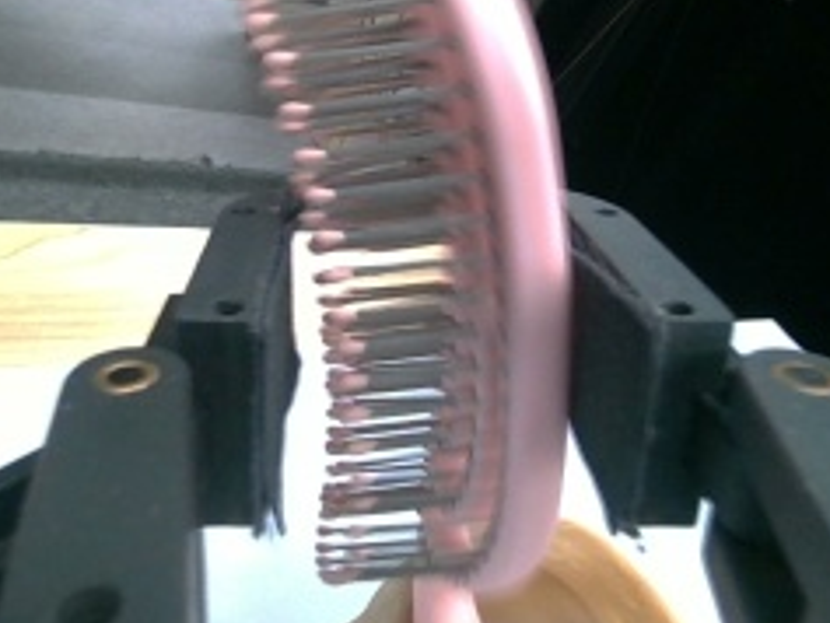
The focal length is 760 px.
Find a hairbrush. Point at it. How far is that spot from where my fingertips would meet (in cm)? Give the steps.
Where the fingertips would meet: at (405, 253), depth: about 11.2 cm
Hairbrush: at (390, 22), depth: about 9.1 cm
Ahead = object depth - fingertip depth = 9.1 - 11.2 = -2.1 cm
Right of the fingertips: about -0.4 cm
Down from the fingertips: about -2.9 cm
Distance = sqrt(ahead^2 + right^2 + down^2) = sqrt((-2.1)^2 + (-0.4)^2 + (-2.9)^2) = 3.6 cm
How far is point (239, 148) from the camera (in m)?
1.62
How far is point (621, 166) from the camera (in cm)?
145.5
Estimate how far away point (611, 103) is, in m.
1.39
